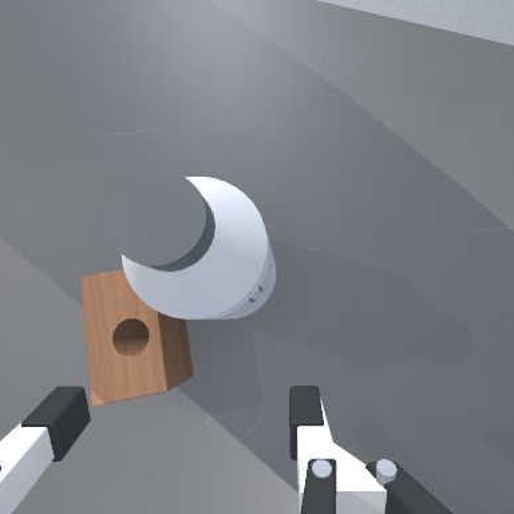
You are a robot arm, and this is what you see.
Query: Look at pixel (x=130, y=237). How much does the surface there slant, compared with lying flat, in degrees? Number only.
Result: 0
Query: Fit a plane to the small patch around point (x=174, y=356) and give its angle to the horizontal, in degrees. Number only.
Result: 90
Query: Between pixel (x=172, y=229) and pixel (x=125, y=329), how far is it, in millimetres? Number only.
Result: 118
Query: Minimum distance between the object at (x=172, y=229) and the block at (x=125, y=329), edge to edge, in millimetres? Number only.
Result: 5
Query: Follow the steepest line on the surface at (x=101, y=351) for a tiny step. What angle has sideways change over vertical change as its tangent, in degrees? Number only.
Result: 90
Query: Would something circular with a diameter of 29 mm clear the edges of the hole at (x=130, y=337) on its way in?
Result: nope
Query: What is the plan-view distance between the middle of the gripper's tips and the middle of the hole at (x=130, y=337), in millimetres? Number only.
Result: 54
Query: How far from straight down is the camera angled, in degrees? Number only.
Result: 12
